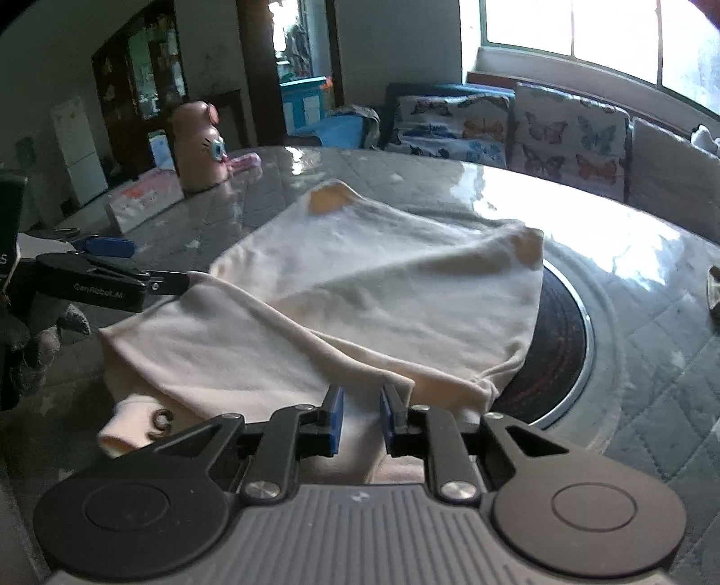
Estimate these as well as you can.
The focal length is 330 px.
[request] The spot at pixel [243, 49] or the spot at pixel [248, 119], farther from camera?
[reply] Comparing the spot at pixel [248, 119] and the spot at pixel [243, 49], the more distant object is the spot at pixel [248, 119].
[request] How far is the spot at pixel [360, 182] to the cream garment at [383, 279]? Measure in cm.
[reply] Between the spot at pixel [360, 182] and the cream garment at [383, 279], the distance is 23.4 cm.
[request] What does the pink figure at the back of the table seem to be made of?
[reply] It seems to be made of shiny plastic or a similar glossy material.
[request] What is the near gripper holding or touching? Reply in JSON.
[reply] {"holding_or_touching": "cream cloth"}
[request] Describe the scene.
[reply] A cream piece of fabric, possibly a garment, lies loosely folded on a grey table with a round dark panel, with a gripper in the foreground and another at the left. A pink animal-shaped figure and a box sit toward the back of the table. Behind it are butterfly-patterned cushions beneath a bright window, and a dark cabinet stands at the back left.
